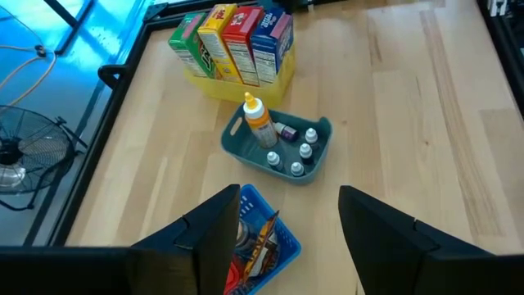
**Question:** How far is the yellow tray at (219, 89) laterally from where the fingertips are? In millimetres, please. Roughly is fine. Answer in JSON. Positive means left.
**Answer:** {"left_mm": 96}

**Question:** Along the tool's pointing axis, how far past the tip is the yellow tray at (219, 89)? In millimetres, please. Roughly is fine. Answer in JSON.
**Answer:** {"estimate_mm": 404}

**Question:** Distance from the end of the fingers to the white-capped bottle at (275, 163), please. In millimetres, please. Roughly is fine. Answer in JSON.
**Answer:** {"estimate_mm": 288}

